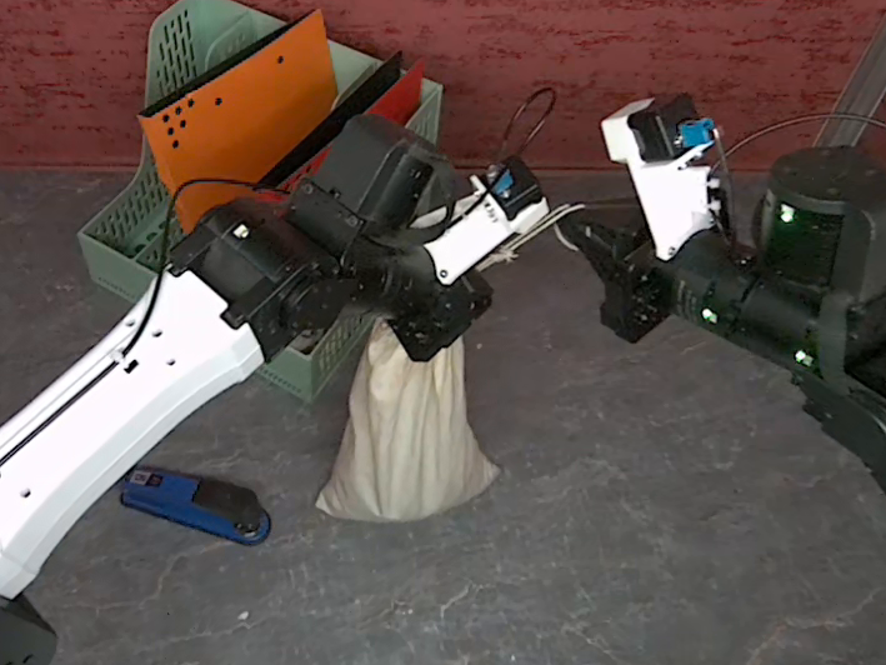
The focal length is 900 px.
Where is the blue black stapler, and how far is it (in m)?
(233, 513), 0.924 m
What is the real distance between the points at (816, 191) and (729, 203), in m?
0.129
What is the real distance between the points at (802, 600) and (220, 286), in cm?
72.0
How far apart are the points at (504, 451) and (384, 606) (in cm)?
21.4
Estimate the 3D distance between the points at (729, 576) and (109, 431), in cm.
70.2
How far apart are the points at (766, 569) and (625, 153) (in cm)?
57.7
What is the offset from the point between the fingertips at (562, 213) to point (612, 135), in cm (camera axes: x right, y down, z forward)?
0.7, -4.2, -9.5
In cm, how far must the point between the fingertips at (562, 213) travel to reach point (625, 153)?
11.1
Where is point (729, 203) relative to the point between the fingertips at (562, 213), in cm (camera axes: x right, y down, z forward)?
9.1, -0.3, -6.4
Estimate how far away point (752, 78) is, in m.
1.150
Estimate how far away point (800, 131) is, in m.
1.219
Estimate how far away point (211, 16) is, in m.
1.047
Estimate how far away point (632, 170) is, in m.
0.539
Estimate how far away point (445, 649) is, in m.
0.846
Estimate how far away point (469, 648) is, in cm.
84.5
